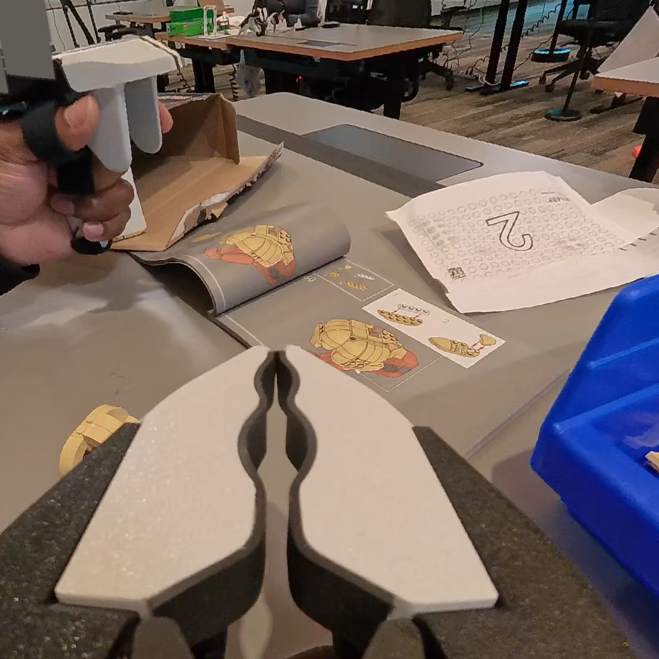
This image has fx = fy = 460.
Which has the lower depth value, the surface at (x=187, y=14) or the surface at (x=232, y=389)?
[a] the surface at (x=187, y=14)
[b] the surface at (x=232, y=389)
-> b
Which has the lower depth value, the surface at (x=119, y=594) or the surface at (x=14, y=358)?
[a] the surface at (x=119, y=594)
[b] the surface at (x=14, y=358)
-> a
Which has the lower depth value, the surface at (x=442, y=117) or the surface at (x=144, y=468)?
[a] the surface at (x=442, y=117)
[b] the surface at (x=144, y=468)
-> b
Checking: how far is the surface at (x=119, y=594) from the surface at (x=442, y=117)?
[a] 444.1 centimetres
[b] 749.7 centimetres
-> a
What's the depth of the surface at (x=250, y=519) in this frame?
[a] 3.5 centimetres
[b] 7.1 centimetres
-> b
Compute the norm of the vector from the surface at (x=232, y=389) to the surface at (x=250, y=519).
[a] 6.8 centimetres
[b] 3.8 centimetres
[c] 2.1 centimetres
-> b
